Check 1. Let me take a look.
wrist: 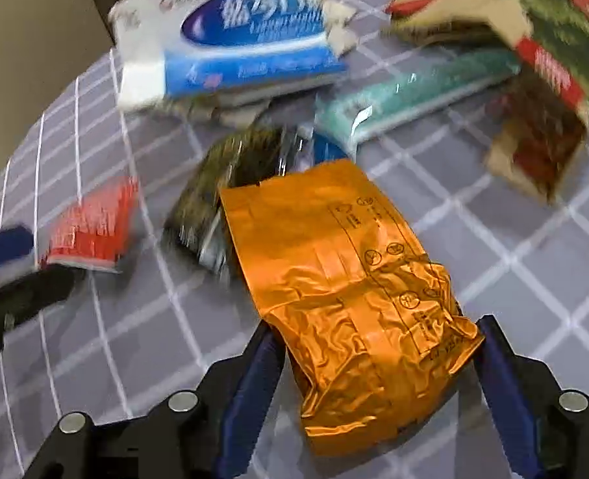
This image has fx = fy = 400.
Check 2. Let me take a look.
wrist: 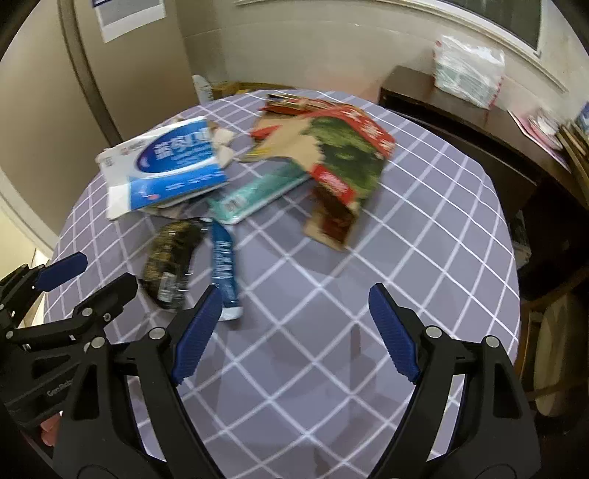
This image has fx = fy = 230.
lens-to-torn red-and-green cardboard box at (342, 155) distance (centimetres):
13.7
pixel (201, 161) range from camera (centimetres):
20.3
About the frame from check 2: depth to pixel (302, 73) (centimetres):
96.8
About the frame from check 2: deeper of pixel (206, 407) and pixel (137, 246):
pixel (137, 246)
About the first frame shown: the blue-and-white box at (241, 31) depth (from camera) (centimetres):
19.7
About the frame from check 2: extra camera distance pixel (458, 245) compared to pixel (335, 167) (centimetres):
3.0
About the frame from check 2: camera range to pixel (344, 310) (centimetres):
14.1
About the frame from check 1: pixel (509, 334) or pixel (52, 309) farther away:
pixel (52, 309)
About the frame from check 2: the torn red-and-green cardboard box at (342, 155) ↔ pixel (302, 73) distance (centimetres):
111.0
